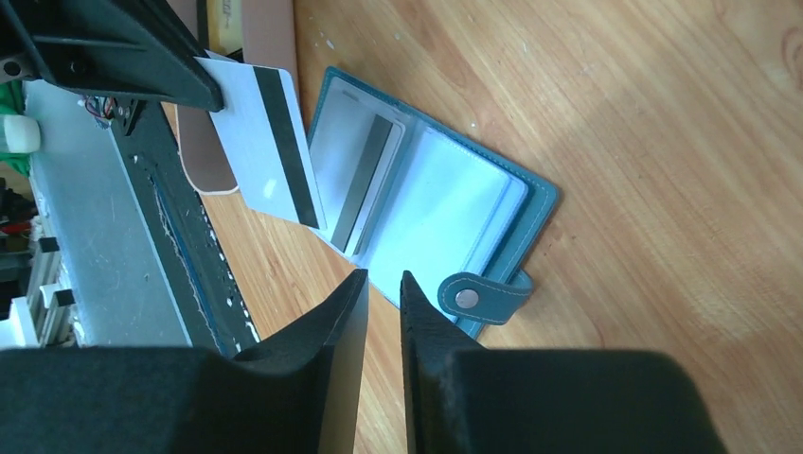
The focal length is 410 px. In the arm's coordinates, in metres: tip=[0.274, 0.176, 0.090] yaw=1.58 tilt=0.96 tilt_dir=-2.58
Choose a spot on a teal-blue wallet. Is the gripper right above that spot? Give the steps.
Teal-blue wallet: pixel (438, 210)
Where the gripper would land: (463, 255)
Gap right in the picture ≈ -0.014 m
Gap up in the picture ≈ 0.021 m
Picture right, in the arm's axes = (cos(yaw), sin(yaw)) = (cos(1.58), sin(1.58)) = (-0.009, 1.000)
Picture up, in the arm's axes = (-sin(yaw), cos(yaw)) = (-1.000, -0.009)
Move = gap right × picture right + gap up × picture up = -0.014 × (-0.009, 1.000) + 0.021 × (-1.000, -0.009) = (-0.021, -0.014) m
Target = tip + move = (0.274, 0.176) + (-0.021, -0.014) = (0.253, 0.162) m
Distance to move = √((-0.021)² + (-0.014)²) = 0.025 m
Lined up (within 0.02 m)? 0.025 ≥ 0.02, so no
